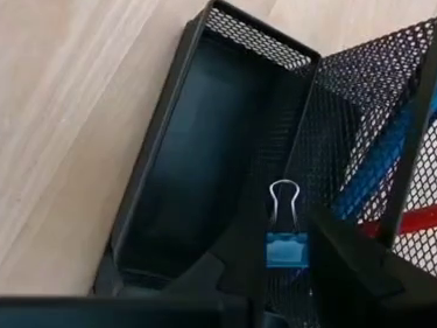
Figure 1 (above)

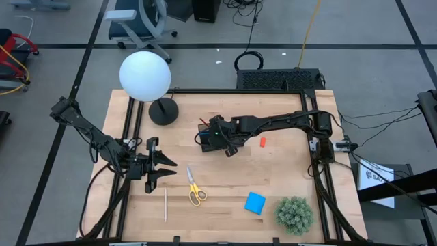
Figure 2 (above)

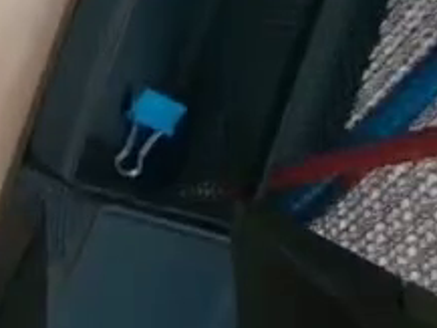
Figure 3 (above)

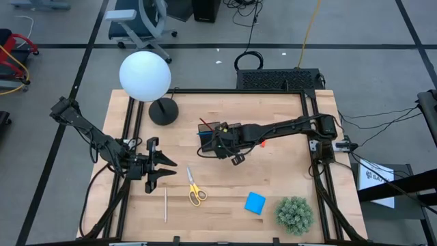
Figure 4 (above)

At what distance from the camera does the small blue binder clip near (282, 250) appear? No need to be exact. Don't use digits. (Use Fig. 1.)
Ten centimetres

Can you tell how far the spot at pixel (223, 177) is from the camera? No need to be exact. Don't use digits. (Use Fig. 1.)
Eighteen centimetres

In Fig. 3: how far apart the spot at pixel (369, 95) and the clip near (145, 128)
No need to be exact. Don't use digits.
Six centimetres

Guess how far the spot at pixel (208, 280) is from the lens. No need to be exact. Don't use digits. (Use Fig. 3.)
Twenty-two centimetres

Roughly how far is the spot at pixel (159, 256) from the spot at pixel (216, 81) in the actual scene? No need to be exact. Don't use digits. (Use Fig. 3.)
Six centimetres

